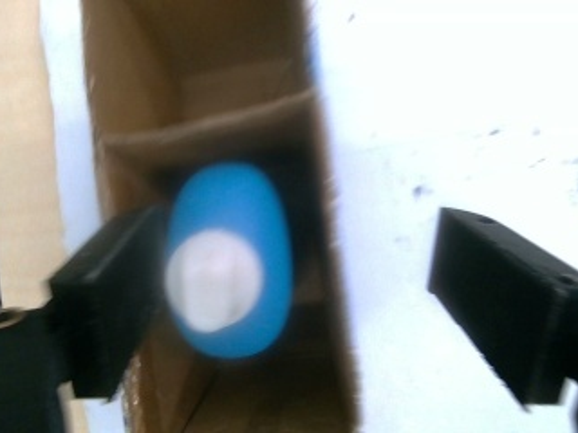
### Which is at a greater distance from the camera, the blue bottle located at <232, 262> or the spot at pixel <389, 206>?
The spot at pixel <389, 206>.

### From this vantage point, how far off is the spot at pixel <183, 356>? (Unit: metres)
0.227 meters.

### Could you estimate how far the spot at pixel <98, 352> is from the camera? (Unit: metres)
0.070 meters.

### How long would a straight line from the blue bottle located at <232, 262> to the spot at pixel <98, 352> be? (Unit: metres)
0.062 meters.

